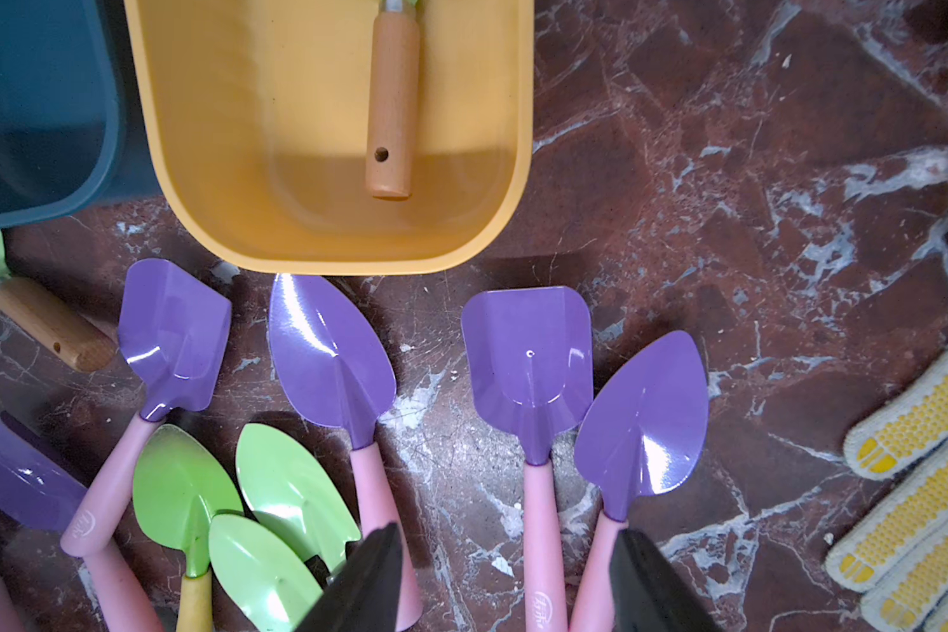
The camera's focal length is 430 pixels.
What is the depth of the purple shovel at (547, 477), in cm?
24.7
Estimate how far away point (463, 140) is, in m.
0.23
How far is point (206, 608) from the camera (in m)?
0.30
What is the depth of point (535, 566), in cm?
25.3
